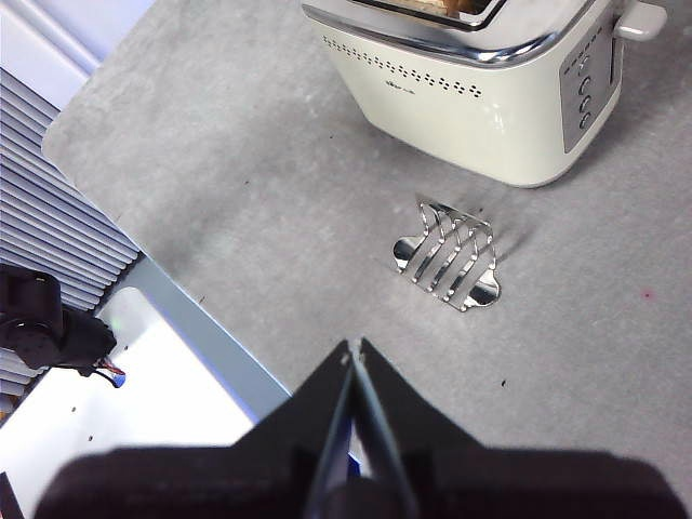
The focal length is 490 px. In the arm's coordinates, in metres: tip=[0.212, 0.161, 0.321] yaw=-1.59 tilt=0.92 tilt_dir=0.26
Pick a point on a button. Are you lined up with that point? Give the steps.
Button: pixel (585, 65)
Spot straight below the gripper: (489, 479)
Error right in the image ≈ 0.113 m
Error up in the image ≈ 0.254 m
Image right, in the arm's axes = (cos(yaw), sin(yaw)) = (cos(-1.59), sin(-1.59)) = (-0.019, -1.000)
Image up, in the arm's axes = (-sin(yaw), cos(yaw)) = (1.000, -0.019)
Move = error right · image right + error up · image up = 0.113 · (-0.019, -1.000) + 0.254 · (1.000, -0.019) = (0.252, -0.118) m
Goal = tip + move = (0.212, 0.161) + (0.252, -0.118) = (0.464, 0.043) m
Distance to move = √(0.252² + (-0.118)²) = 0.278 m
Lined up (within 0.02 m)? 0.278 ≥ 0.02, so no
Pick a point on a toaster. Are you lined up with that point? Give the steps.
Toaster: pixel (501, 87)
Spot straight below the gripper: (489, 479)
Error right in the image ≈ 0.055 m
Error up in the image ≈ 0.230 m
Image right, in the arm's axes = (cos(yaw), sin(yaw)) = (cos(-1.59), sin(-1.59)) = (-0.019, -1.000)
Image up, in the arm's axes = (-sin(yaw), cos(yaw)) = (1.000, -0.019)
Move = error right · image right + error up · image up = 0.055 · (-0.019, -1.000) + 0.230 · (1.000, -0.019) = (0.229, -0.059) m
Goal = tip + move = (0.212, 0.161) + (0.229, -0.059) = (0.441, 0.102) m
Distance to move = √(0.229² + (-0.059)²) = 0.236 m
Lined up (within 0.02 m)? 0.236 ≥ 0.02, so no
